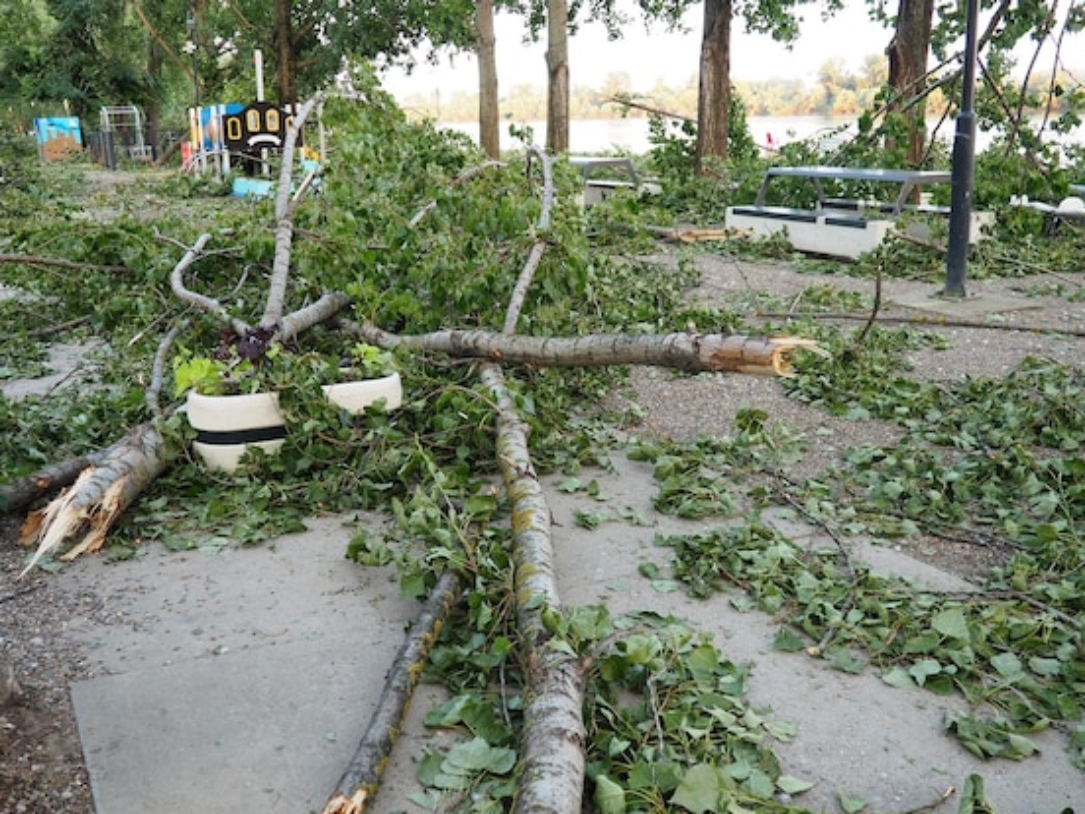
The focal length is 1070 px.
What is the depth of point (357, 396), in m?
4.906
